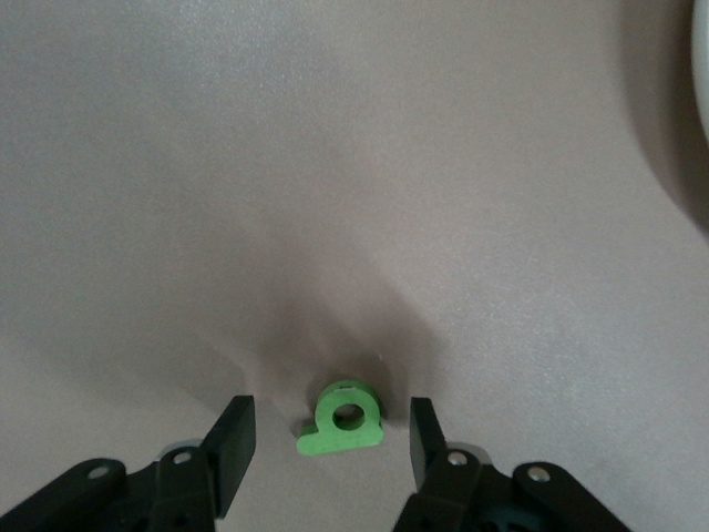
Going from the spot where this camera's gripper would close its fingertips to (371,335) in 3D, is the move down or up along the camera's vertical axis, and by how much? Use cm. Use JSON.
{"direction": "up", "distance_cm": 3.9}

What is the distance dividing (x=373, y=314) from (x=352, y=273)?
0.056ft

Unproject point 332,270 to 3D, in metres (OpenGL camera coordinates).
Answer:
(-0.009, 0.000, -0.155)

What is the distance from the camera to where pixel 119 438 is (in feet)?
0.54

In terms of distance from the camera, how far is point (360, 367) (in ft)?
0.53

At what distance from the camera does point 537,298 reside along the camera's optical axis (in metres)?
0.16

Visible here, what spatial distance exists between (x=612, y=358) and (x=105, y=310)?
0.619 ft

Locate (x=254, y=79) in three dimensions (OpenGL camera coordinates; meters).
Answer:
(-0.035, 0.065, -0.145)

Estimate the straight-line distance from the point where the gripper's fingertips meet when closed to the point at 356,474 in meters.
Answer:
0.02

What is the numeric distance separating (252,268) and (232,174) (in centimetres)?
3.4

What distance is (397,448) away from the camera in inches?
6.50

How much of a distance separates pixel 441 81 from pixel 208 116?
8.0 centimetres

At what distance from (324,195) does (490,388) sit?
0.310ft

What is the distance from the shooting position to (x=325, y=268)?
0.15 meters

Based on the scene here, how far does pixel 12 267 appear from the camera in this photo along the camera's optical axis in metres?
0.15

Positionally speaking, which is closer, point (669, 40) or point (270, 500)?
point (669, 40)

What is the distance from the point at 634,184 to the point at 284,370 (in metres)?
0.14

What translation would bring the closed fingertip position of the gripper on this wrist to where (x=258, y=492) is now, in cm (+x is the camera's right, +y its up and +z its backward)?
(-2.9, -2.5, -0.4)

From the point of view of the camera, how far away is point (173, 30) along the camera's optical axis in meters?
0.14

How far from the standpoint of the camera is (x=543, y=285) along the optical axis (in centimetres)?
15.5

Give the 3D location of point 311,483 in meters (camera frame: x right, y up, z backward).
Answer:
(-0.018, -0.083, -0.167)

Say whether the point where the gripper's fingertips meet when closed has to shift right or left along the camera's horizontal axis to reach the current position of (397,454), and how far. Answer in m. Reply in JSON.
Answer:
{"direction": "right", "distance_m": 0.025}

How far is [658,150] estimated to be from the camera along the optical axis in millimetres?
148

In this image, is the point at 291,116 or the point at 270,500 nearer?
the point at 291,116
